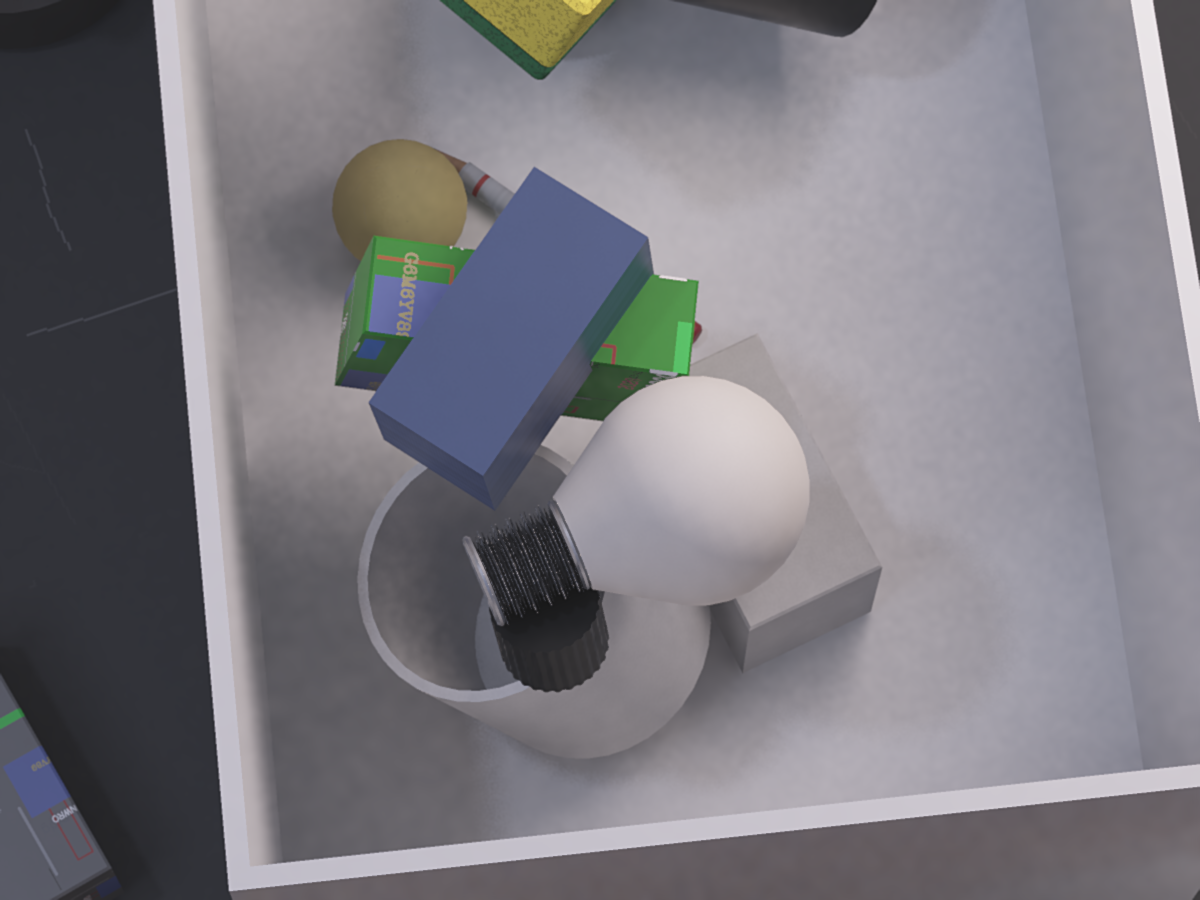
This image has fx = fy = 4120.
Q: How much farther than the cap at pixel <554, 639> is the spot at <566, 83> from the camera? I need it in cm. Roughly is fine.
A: 19
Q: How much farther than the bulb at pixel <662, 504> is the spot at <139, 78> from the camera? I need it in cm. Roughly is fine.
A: 22
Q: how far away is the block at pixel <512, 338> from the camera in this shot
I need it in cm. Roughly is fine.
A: 106
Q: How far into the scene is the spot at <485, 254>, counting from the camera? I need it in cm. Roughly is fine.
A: 107
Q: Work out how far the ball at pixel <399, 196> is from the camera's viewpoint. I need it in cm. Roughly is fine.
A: 120
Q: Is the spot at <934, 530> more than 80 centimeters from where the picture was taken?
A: Yep
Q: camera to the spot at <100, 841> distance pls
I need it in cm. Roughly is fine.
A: 118
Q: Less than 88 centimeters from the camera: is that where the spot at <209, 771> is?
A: Nope
